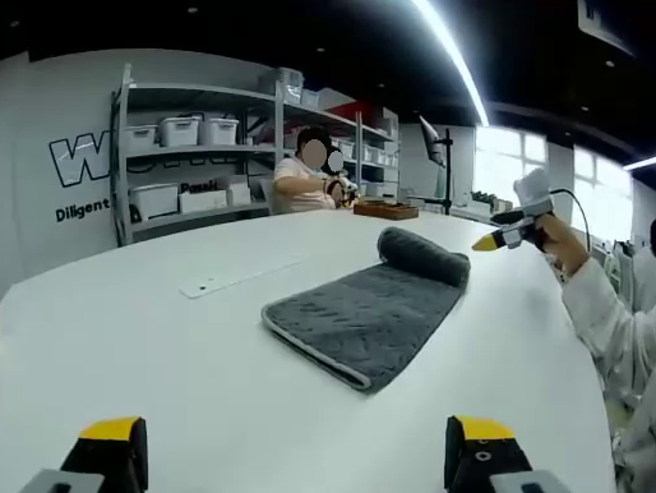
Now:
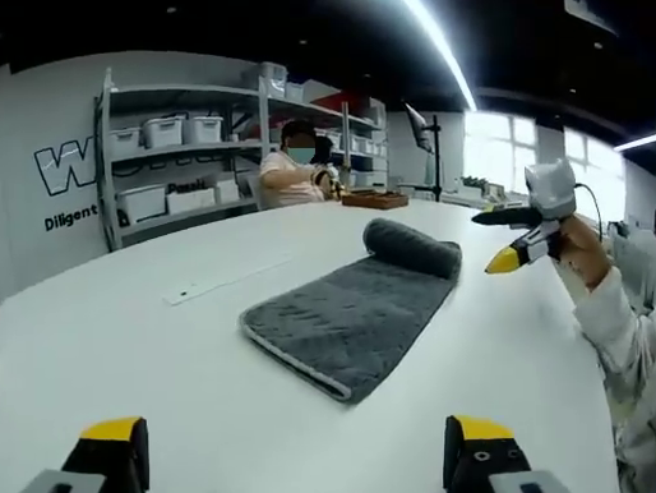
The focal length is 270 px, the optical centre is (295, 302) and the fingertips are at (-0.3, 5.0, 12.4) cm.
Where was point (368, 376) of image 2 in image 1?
[385, 369]
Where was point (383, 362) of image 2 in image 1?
[399, 356]
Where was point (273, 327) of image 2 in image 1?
[294, 322]
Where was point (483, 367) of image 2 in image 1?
[488, 367]
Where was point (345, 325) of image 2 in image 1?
[362, 323]
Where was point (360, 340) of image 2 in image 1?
[376, 337]
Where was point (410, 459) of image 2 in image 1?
[414, 455]
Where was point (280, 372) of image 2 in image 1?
[301, 362]
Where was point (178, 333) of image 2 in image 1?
[198, 324]
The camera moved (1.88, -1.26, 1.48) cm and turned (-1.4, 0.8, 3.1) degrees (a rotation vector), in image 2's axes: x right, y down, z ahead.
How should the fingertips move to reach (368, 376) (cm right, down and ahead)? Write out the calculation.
Match in image 1: (385, 369)
Lens distortion: small
Corrected for the turn = (385, 369) rotated by (1.4, -0.8, -3.1) degrees = (384, 357)
Shift in y = 357 - 376 = -19 px
Pixels from centre = 357 - 302 = 55 px
Depth = (focal length × move down - pixels from centre × move ahead) / shift = (270 × (-1.26) - 55 × 1.48) / (-19) = (-340.2 - 81.4) / (-19) = -421.6 / (-19) = 22.2 cm
Right of the camera ≈ 6.4 cm
Down from the camera ≈ 6.4 cm
From the fingertips = (right, down, depth) - fingertips = (6.4, 6.4, 22.2) - (-0.3, 5.0, 12.4) = (6.7, 1.4, 9.8) cm
Would the fingertips close on that exact spot? no
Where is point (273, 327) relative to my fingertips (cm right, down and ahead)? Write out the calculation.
Match in image 1: (294, 322)
Lens distortion: small
Corrected for the turn = (294, 322) rotated by (1.4, -0.8, -3.1) degrees = (291, 316)
Shift in x = 291 - 273 = 18 px
Pixels from centre = 291 - 295 = -4 px
Depth = (focal length × move right - pixels from centre × move ahead) / shift = (270 × 1.88 - (-4) × 1.48) / 18 = (507.6 - (-5.92)) / 18 = 513.52 / 18 = 28.5 cm
Right of the camera = (x - centre x) × depth / focal length = (273 - 295) × 28.5 / 270 = -2.3 cm
Down from the camera = (y - centre y) × depth / focal length = (327 - 302) × 28.5 / 270 = 2.6 cm
From the fingertips = (right, down, depth) - fingertips = (-2.3, 2.6, 28.5) - (-0.3, 5.0, 12.4) = (-2.0, -2.4, 16.1) cm
Would the fingertips close on that exact spot? no
